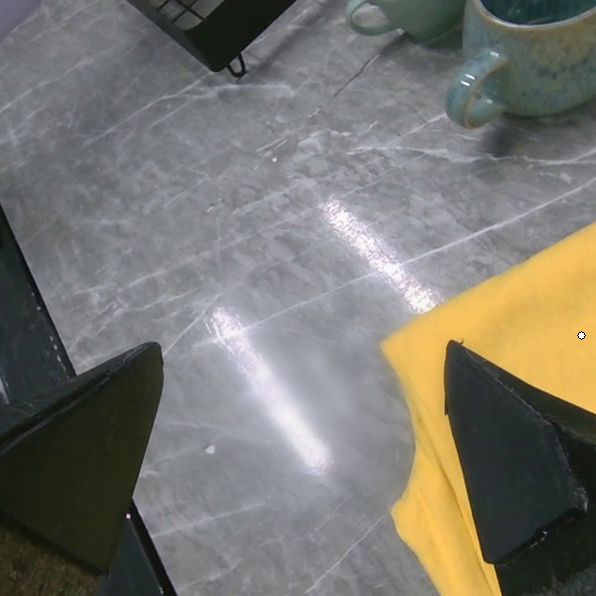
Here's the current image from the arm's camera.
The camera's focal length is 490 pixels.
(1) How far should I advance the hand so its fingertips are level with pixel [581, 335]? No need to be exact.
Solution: 8 cm
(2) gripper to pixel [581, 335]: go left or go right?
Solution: right
